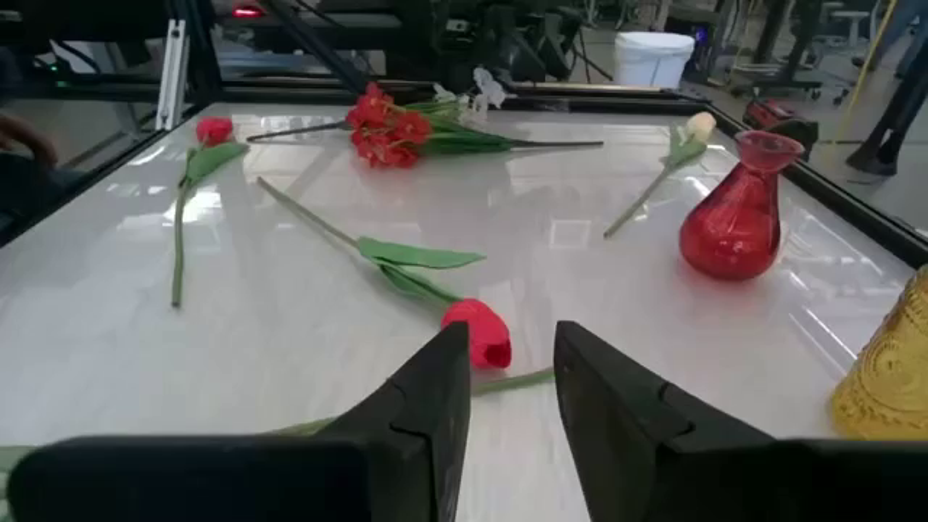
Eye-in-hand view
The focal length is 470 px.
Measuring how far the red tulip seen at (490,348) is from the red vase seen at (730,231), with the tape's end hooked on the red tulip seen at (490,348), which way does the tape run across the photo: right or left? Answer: Right.
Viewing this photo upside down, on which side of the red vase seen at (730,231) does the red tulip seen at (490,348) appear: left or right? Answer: Right.
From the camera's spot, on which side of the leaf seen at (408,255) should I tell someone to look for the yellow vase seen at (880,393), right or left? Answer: Right.
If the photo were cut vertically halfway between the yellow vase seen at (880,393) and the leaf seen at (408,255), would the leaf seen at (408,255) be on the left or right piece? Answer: Left.
